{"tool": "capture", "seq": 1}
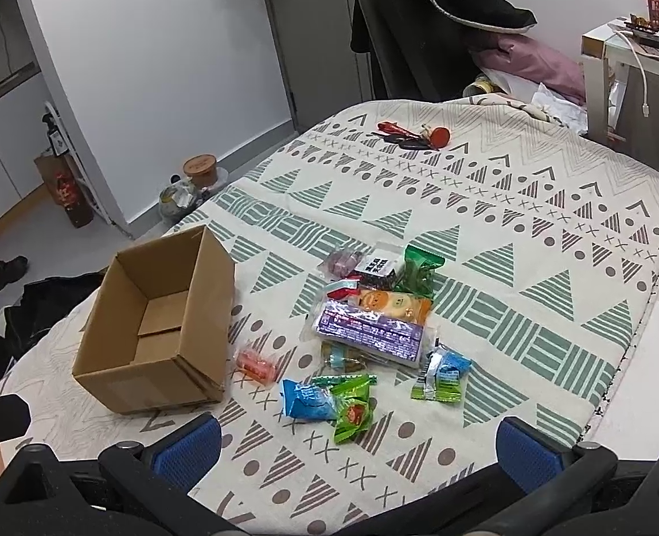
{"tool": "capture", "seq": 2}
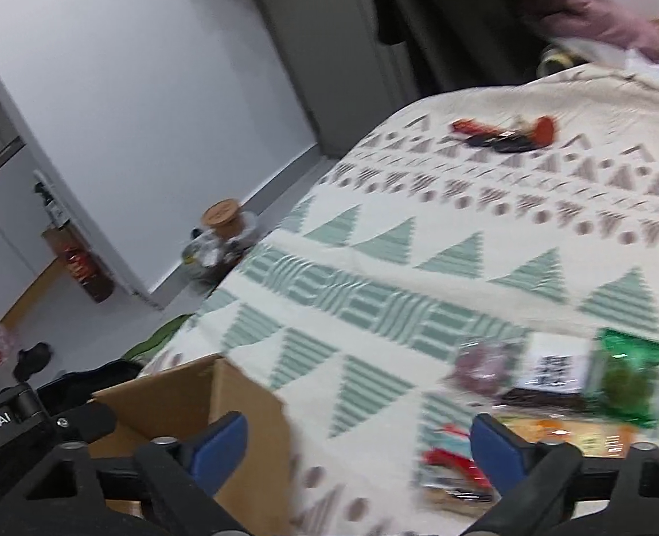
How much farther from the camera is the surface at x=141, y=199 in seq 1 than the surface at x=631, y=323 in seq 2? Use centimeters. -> 128.2 cm
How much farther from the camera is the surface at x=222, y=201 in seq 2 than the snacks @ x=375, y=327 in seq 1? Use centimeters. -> 99.2 cm
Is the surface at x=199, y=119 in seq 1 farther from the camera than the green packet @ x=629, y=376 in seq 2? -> yep
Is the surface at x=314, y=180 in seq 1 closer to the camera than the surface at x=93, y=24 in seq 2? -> yep
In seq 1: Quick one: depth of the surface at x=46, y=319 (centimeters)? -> 97.9 cm
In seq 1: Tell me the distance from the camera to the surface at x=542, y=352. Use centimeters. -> 39.3 cm
